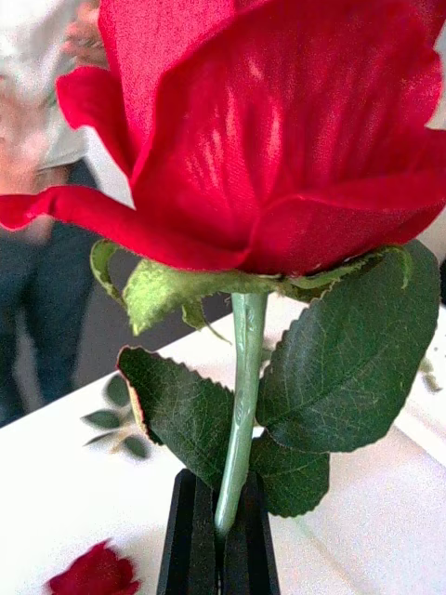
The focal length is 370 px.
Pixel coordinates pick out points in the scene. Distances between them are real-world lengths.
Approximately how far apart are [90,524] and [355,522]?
35.0 cm

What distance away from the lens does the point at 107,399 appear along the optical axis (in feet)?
1.859

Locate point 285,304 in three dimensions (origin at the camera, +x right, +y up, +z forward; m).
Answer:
(0.151, -0.016, 0.855)

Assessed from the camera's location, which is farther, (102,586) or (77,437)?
(77,437)

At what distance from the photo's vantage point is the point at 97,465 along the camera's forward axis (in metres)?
0.491

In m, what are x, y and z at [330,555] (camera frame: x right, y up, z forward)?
(0.140, -0.330, 0.461)

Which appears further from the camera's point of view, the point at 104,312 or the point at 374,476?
the point at 104,312

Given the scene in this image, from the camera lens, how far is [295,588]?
0.427 metres

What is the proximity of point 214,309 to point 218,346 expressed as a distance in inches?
53.34

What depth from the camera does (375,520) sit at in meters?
0.506

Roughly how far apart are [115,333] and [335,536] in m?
1.354

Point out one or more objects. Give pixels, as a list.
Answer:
- held rose (261, 139)

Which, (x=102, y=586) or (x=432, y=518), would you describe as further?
(x=432, y=518)

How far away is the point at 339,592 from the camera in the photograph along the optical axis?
1.418 ft

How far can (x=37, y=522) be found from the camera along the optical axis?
1.401 ft

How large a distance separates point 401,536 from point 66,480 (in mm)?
460

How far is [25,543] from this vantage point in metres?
0.410

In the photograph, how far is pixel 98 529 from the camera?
1.423ft
